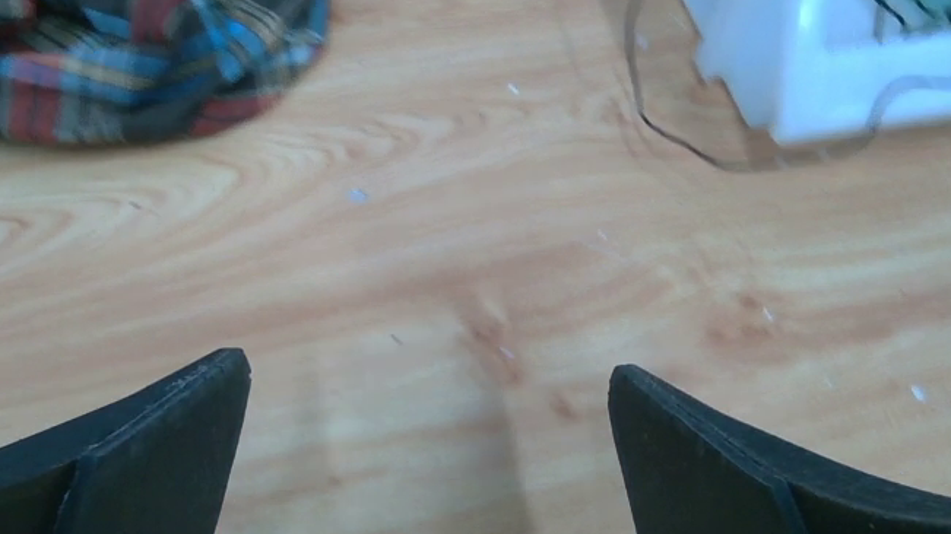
Query: Are my fingertips within 0.37 meters of the plaid cloth at (44,40)?
Result: yes
